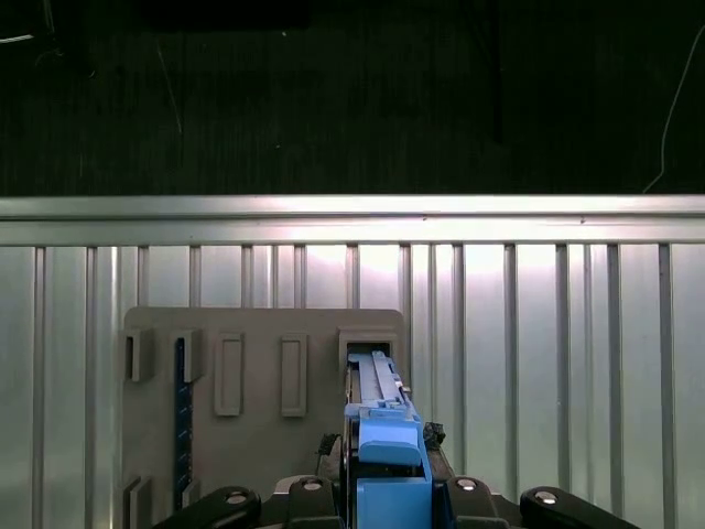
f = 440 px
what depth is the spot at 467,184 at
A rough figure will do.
approximately 1.13m
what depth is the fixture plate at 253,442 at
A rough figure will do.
approximately 0.32m
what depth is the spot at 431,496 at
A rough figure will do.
approximately 0.11m
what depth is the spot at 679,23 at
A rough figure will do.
approximately 1.17m
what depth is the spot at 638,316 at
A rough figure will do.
approximately 0.33m
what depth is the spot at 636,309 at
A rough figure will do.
approximately 0.33m
